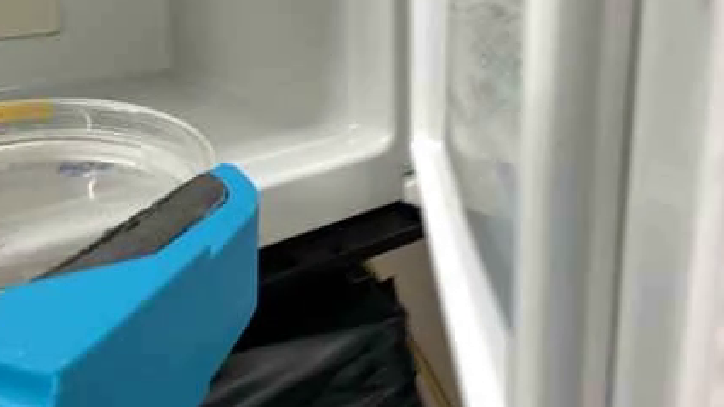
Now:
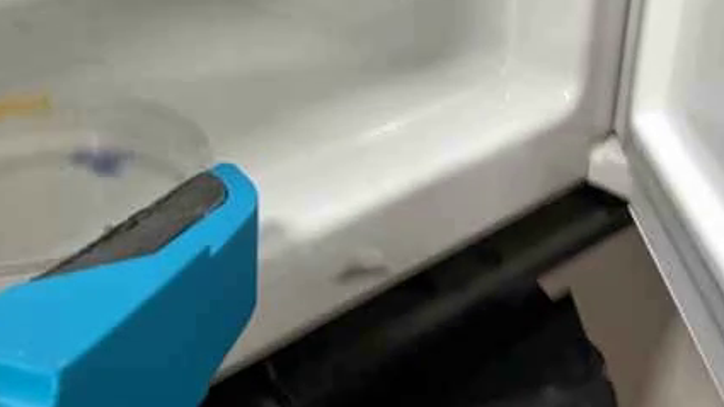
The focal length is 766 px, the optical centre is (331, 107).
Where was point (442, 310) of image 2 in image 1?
[296, 271]
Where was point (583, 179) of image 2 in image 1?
[398, 201]
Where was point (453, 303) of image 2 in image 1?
[304, 268]
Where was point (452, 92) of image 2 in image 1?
[313, 140]
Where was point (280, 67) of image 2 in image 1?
[202, 129]
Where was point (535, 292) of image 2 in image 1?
[367, 274]
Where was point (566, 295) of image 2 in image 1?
[389, 278]
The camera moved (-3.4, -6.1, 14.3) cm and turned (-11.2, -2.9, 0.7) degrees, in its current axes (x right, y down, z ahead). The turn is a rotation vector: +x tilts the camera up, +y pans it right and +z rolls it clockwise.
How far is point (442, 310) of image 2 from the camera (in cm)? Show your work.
In image 1: (296, 271)
Lens distortion: small
Corrected for the turn = (296, 271) rotated by (11.2, 2.9, -0.7) degrees = (336, 119)
Shift in y = 119 - 310 = -191 px
Pixels from centre = 119 - 107 = 12 px
Depth = (focal length * move down - pixels from centre * move ahead) / shift = (766 * (-6.1) - 12 * 14.3) / (-191) = (-4672.6 - 171.6) / (-191) = -4844.2 / (-191) = 25.4 cm
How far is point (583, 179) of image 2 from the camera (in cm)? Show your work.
In image 1: (398, 201)
Lens distortion: small
Corrected for the turn = (398, 201) rotated by (11.2, 2.9, -0.7) degrees = (437, 50)
Shift in x = 437 - 583 = -146 px
Pixels from centre = 437 - 331 = 106 px
Depth = (focal length * move right - pixels from centre * move ahead) / shift = (766 * (-3.4) - 106 * 14.3) / (-146) = (-2604.4 - 1515.8) / (-146) = -4120.2 / (-146) = 28.2 cm
